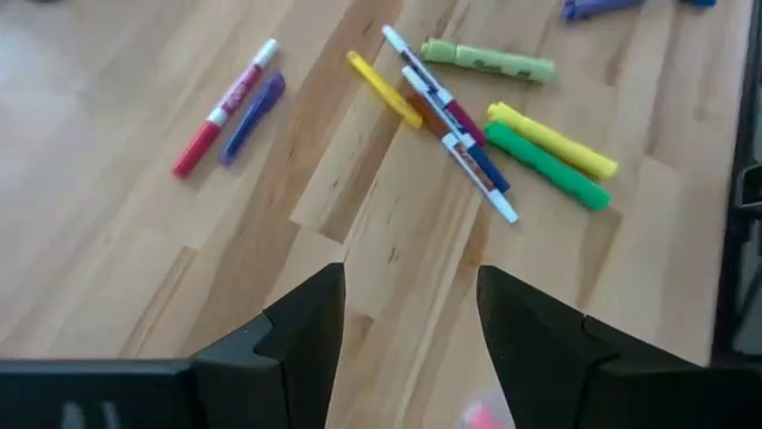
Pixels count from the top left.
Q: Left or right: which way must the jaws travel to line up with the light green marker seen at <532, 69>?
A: Right.
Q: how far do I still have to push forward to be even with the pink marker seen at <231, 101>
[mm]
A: 207 mm.
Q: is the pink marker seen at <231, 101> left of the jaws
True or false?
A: True.
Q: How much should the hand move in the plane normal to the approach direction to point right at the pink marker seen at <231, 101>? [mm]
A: 127 mm left; 39 mm up.
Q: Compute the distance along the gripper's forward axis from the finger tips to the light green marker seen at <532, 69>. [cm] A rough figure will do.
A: 28 cm.
